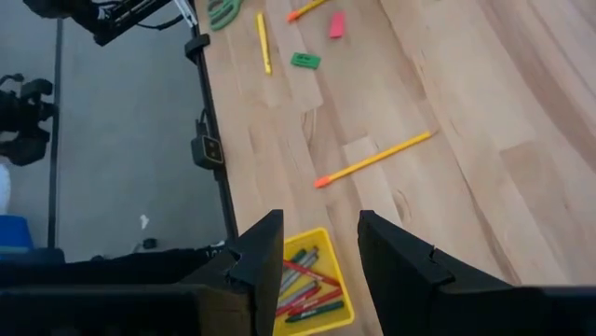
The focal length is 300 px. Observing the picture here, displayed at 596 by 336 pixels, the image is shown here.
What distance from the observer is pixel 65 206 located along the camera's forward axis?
6.422ft

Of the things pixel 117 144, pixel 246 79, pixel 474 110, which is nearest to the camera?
pixel 474 110

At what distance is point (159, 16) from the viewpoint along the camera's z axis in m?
2.031

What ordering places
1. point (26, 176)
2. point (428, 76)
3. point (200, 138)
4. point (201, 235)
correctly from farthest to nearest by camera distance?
point (26, 176), point (201, 235), point (200, 138), point (428, 76)

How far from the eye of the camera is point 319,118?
0.476 meters

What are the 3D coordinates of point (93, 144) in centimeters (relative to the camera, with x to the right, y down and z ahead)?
(-134.6, -17.5, 200.3)

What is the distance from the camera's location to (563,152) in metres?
0.348

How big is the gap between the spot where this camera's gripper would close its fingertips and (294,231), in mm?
346

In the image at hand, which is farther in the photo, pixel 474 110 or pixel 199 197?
pixel 199 197

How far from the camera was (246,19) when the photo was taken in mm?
588

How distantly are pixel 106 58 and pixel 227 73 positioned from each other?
7.041 ft

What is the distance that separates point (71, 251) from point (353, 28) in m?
2.111

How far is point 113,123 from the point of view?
77.87 inches

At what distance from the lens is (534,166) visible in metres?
0.355

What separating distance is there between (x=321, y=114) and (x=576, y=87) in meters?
0.318

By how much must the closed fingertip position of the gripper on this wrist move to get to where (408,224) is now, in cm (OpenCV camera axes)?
(13.7, 5.2, 28.3)

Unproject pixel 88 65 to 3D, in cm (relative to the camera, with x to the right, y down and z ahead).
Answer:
(-155.8, -79.0, 226.2)

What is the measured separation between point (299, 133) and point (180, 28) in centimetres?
185.7

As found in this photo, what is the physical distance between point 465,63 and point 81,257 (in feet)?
7.027

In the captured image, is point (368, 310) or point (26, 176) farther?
point (26, 176)

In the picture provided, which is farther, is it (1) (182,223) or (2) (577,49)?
(1) (182,223)

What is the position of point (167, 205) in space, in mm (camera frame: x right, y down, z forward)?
(-692, 191, 1631)

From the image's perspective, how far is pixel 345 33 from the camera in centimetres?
49.6

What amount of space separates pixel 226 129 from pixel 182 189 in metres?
1.188

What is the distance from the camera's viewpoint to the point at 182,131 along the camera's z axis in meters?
1.714

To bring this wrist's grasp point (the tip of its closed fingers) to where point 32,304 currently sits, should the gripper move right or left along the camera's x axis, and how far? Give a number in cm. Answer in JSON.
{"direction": "left", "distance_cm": 4.1}

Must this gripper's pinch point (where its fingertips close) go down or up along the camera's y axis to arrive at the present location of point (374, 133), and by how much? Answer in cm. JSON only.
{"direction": "up", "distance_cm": 7.3}
